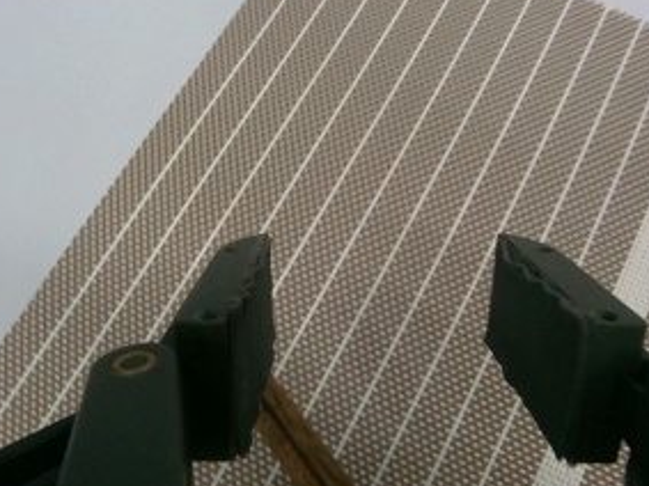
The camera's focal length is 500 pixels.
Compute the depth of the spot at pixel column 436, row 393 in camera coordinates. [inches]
5.5in.
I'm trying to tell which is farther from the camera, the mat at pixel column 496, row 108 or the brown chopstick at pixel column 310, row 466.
The mat.
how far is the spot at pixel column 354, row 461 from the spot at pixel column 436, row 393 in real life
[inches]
1.2in.
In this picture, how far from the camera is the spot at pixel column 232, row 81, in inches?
6.6in.
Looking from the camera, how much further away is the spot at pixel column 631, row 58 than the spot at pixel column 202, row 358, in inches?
3.7in.
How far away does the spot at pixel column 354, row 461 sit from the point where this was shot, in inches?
5.4in.
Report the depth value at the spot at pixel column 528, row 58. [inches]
6.6in.
